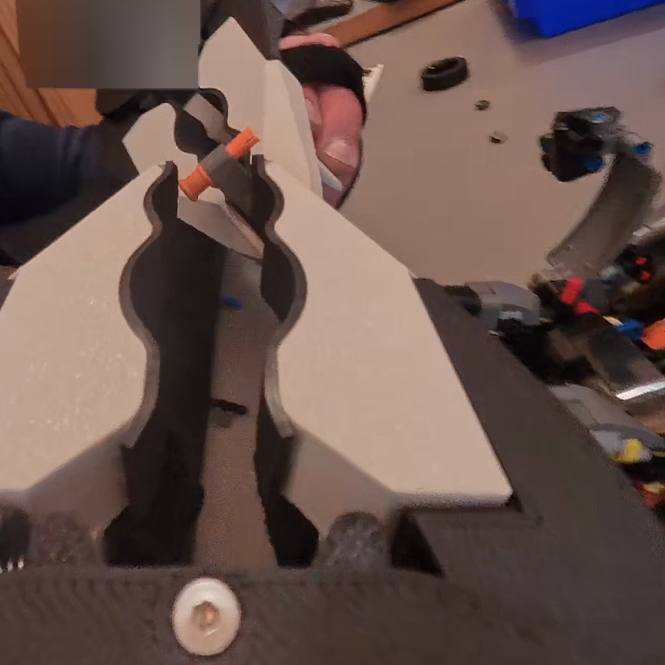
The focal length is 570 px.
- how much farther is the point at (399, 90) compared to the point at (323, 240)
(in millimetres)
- 457 mm
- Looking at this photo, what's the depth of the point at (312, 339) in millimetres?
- 85 mm
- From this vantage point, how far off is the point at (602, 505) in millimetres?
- 75 mm
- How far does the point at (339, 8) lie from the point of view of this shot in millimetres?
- 709 mm
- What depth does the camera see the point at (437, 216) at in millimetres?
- 392 mm
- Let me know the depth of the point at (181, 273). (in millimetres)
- 399 mm
